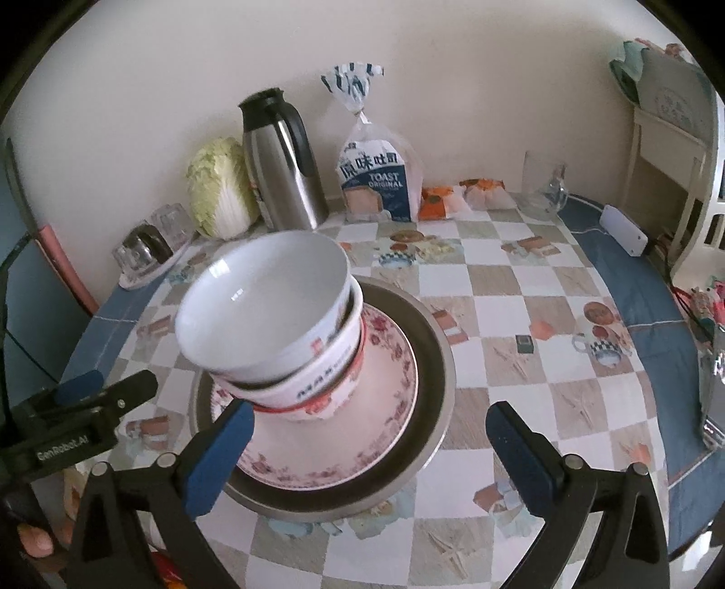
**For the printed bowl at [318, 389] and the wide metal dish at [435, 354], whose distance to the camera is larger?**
wide metal dish

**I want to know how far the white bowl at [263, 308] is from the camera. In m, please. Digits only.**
0.175

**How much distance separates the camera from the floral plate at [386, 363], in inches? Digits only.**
9.5

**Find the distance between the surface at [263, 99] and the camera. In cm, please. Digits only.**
31.6

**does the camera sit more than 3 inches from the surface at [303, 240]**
yes

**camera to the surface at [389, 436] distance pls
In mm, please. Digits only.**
183

